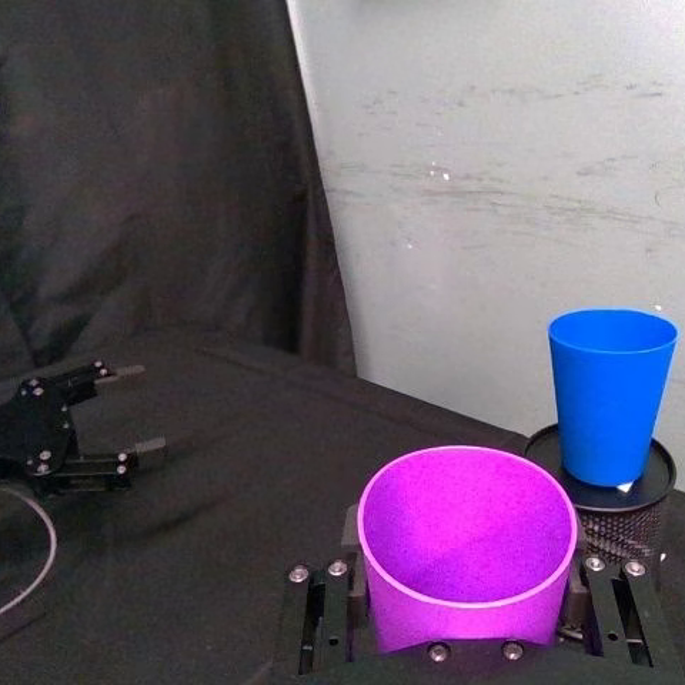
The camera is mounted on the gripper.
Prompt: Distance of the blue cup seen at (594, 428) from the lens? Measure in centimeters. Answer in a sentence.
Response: The blue cup seen at (594, 428) lies at roughly 28.2 cm from the camera.

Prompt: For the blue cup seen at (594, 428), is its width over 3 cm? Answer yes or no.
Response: yes

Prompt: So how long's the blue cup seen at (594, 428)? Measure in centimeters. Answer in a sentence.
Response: The longest visible dimension of the blue cup seen at (594, 428) is 9.6 cm.

